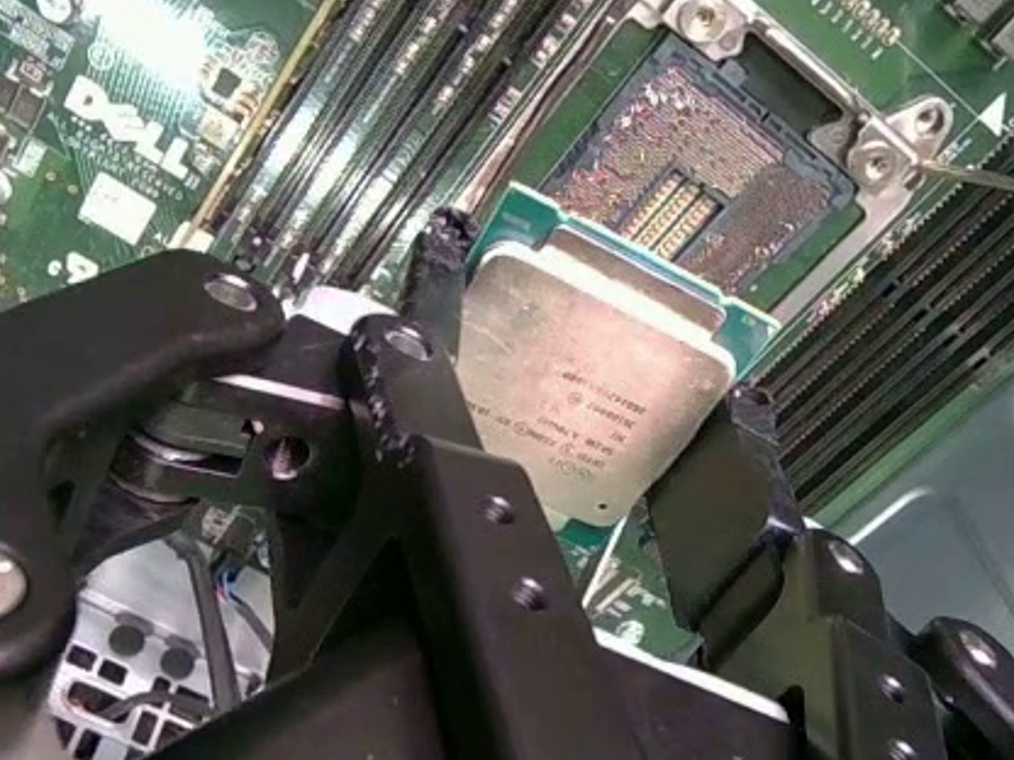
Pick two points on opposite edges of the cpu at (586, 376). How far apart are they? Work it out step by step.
Real span ≈ 4.1 cm
Edges: (463, 299), (688, 440)
Span in the image = sqrt((688 - 463)^2 + (440 - 299)^2) = 266 px
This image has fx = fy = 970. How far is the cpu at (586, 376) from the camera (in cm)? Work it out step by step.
Depth = focal length * real span / span in the image = 970 * 4.1 / 266 = 15.0 cm
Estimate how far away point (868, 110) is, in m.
0.187
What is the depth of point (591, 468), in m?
0.153
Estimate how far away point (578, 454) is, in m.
0.152
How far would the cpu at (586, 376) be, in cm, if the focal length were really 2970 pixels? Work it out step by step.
Depth = focal length * real span / span in the image = 2970 * 4.1 / 266 = 45.8 cm
